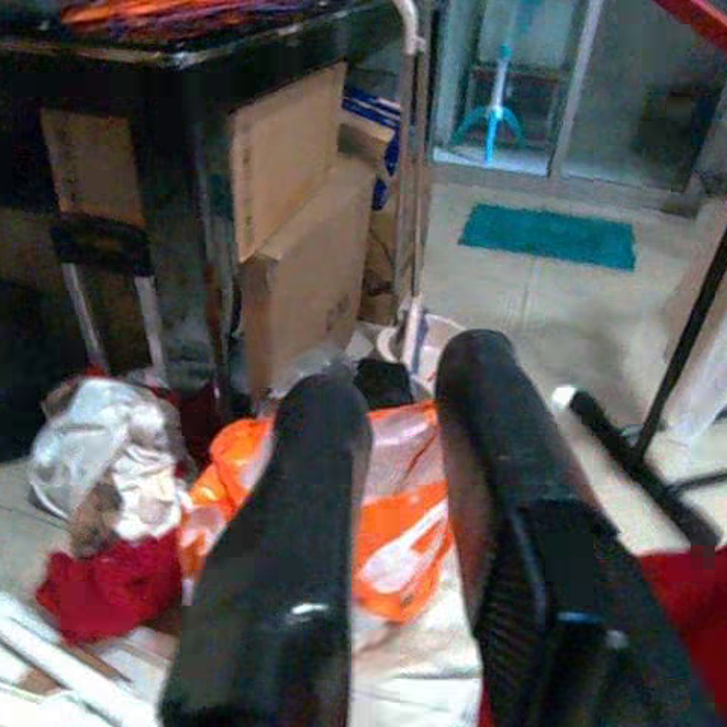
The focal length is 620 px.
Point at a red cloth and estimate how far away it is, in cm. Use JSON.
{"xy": [100, 597], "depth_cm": 77.5}
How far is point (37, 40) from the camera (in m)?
0.620
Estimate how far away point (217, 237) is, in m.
0.744
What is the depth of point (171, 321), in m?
0.812
